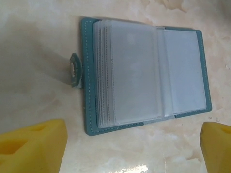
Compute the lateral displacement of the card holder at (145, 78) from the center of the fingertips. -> right 1.2 cm
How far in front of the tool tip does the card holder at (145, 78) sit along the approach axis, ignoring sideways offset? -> 9.4 cm
